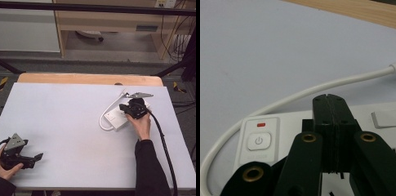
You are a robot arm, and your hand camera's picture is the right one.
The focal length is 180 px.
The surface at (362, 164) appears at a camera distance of 6.2 centimeters.
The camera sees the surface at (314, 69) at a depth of 20.9 centimeters.
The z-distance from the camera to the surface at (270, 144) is 13.4 centimeters.
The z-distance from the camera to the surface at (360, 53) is 21.3 centimeters.
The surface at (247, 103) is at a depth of 19.7 centimeters.
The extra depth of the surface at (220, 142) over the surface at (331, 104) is 7.5 centimeters.
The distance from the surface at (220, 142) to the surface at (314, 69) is 12.4 centimeters.
